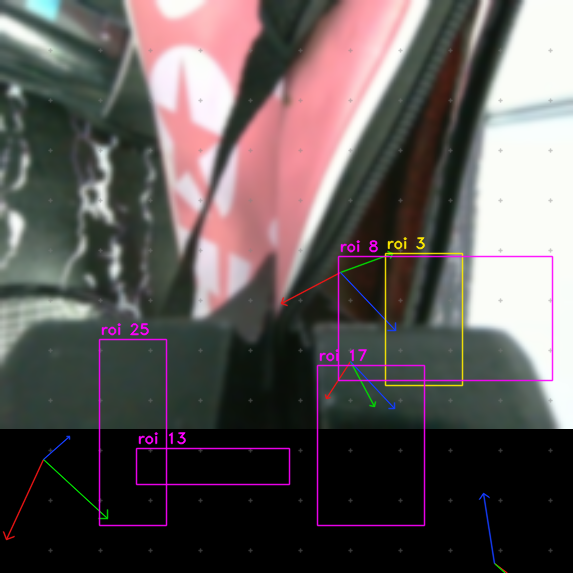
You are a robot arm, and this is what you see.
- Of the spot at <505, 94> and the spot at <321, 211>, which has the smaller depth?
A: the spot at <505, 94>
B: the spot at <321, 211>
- B
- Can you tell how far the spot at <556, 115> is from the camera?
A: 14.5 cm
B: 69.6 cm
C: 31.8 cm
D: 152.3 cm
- B
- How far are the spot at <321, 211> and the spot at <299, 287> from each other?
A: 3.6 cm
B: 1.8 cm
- B
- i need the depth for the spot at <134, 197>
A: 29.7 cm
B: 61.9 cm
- A
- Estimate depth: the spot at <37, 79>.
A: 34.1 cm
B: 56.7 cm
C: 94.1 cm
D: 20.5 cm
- D
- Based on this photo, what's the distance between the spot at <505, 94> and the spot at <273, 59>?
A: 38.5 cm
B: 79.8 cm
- B
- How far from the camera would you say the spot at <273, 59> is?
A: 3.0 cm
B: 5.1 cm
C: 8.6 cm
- C
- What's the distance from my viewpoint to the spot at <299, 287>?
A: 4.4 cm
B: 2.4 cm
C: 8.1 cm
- C
